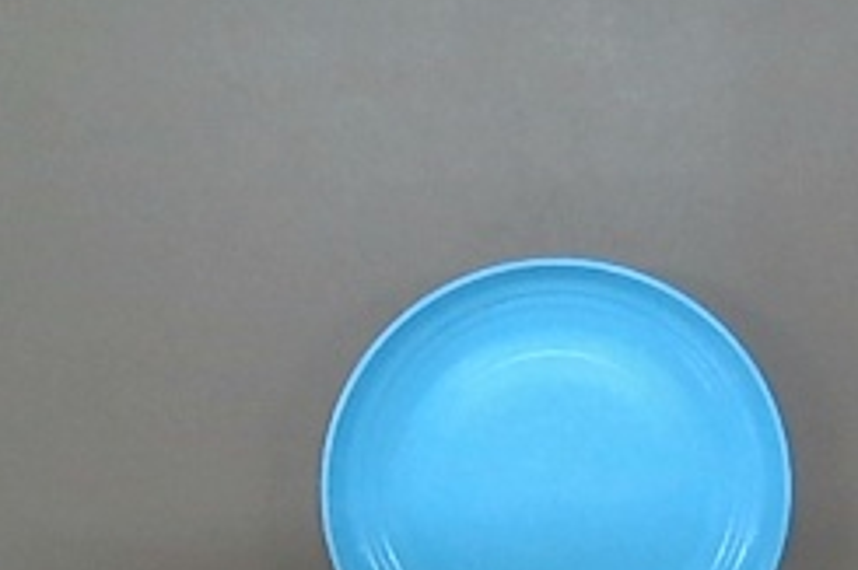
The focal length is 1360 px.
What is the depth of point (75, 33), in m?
0.57
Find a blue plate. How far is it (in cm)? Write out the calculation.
Pixel: (558, 445)
Edges: (323, 489), (789, 489)
Apparent size = 789 − 323 = 466 px
Real size ≈ 19.6 cm
Distance from the camera = focal length × real size / apparent size = 1360 × 19.6 / 466 = 57.2 cm
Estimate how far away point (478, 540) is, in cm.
59.1
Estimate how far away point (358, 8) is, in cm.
56.4
